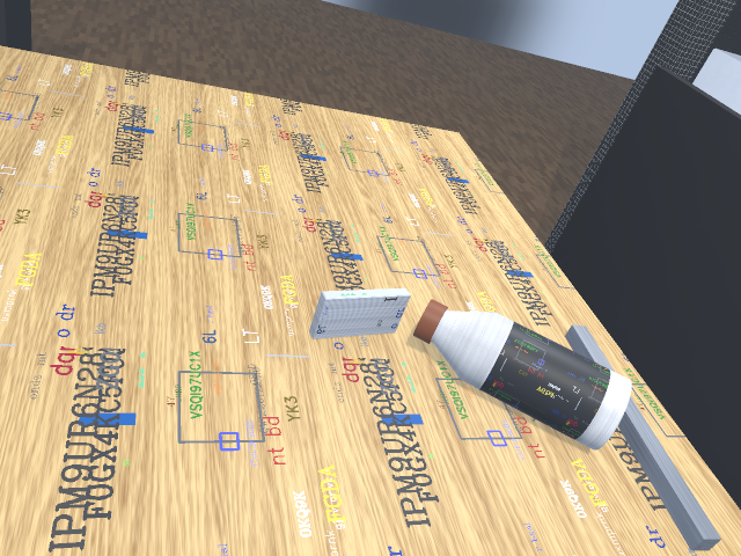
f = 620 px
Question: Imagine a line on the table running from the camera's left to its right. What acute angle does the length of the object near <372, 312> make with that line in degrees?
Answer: 24°.

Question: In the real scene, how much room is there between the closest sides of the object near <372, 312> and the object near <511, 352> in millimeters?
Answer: 14mm.

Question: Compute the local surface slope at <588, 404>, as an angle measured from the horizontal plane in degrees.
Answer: 57°.

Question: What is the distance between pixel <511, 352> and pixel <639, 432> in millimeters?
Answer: 117mm.

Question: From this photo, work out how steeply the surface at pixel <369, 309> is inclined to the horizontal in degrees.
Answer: 90°.

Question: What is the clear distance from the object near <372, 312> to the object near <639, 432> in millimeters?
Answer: 161mm.

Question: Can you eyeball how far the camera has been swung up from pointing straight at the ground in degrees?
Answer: 56°.

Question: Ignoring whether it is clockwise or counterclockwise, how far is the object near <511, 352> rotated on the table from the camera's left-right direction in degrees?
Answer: 24°.

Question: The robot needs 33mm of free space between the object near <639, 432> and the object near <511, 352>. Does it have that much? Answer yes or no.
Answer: No.

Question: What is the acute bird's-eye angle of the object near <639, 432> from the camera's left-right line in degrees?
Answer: 80°.

